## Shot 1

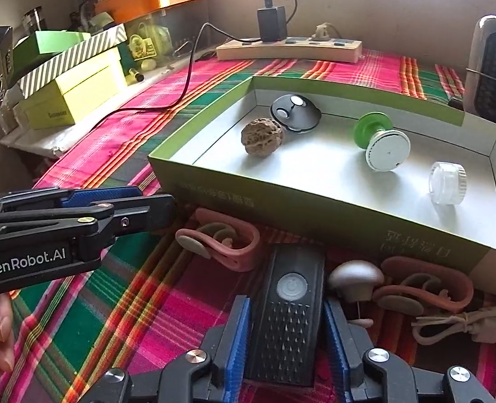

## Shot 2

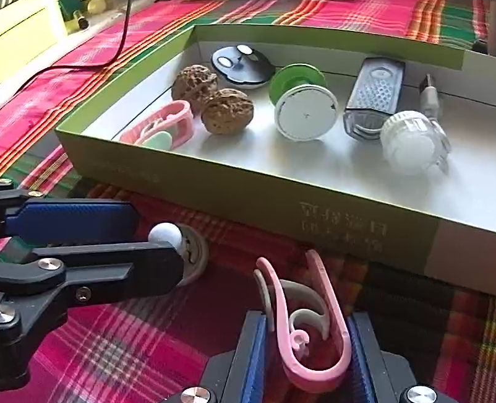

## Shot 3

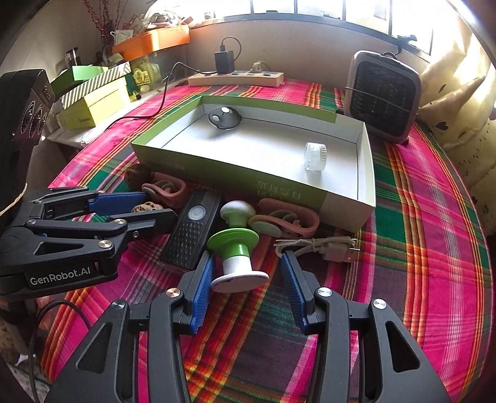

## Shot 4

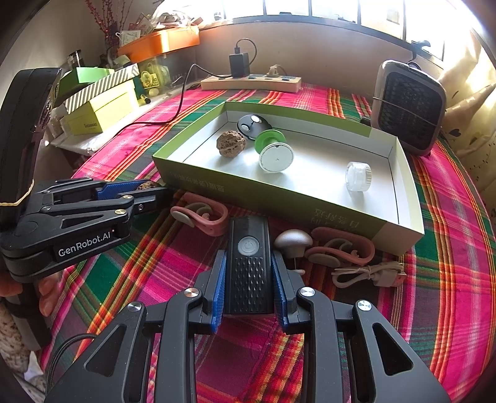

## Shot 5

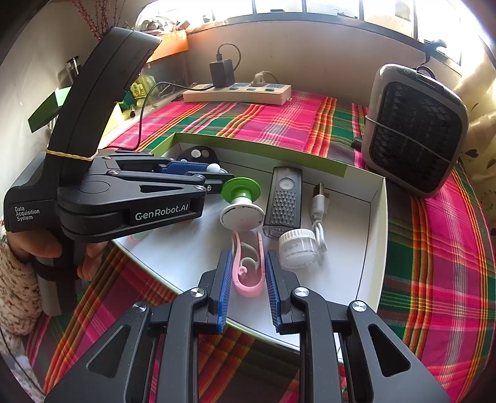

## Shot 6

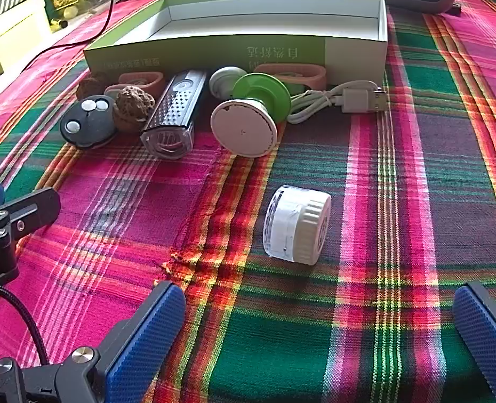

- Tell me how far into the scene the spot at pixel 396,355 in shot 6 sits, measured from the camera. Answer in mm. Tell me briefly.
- 93 mm, roughly.
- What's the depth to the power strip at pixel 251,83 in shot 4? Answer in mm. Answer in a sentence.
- I'd estimate 381 mm.
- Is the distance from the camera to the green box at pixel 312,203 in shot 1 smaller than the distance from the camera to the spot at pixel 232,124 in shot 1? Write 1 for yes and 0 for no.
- 1
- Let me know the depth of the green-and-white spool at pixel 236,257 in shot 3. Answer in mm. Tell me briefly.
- Around 105 mm.
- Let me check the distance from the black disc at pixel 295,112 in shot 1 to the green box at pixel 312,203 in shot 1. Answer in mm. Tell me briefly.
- Approximately 120 mm.
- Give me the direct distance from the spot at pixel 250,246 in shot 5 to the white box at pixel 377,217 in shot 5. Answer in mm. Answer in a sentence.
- I'd say 106 mm.
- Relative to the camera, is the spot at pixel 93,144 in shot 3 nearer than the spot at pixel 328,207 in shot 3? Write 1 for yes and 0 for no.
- 0
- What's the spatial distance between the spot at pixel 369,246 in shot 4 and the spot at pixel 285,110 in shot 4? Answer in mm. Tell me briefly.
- roughly 187 mm
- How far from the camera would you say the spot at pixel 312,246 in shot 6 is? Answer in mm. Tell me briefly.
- Around 109 mm.
